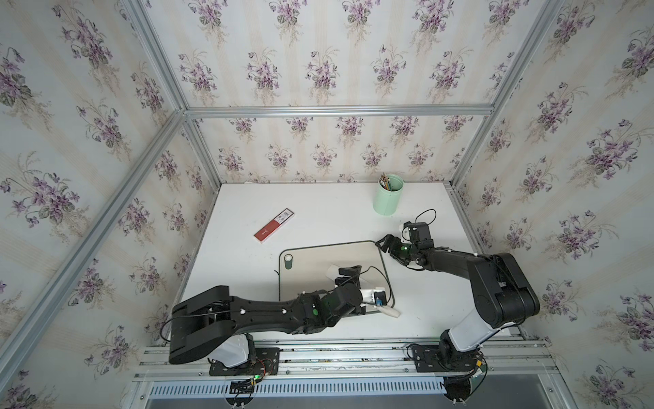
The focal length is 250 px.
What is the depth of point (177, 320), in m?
0.45
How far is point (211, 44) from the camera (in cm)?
81.0
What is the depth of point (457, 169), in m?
1.22
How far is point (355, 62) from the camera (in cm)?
87.0
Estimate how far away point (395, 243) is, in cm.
86.8
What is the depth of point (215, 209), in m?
1.14
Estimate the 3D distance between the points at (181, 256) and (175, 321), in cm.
59.7
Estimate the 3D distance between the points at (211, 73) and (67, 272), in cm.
72.2
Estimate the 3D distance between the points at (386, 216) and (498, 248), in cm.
45.3
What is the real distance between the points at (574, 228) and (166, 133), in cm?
129.1
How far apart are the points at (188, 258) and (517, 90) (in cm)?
139.8
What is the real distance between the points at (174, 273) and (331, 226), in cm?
62.6
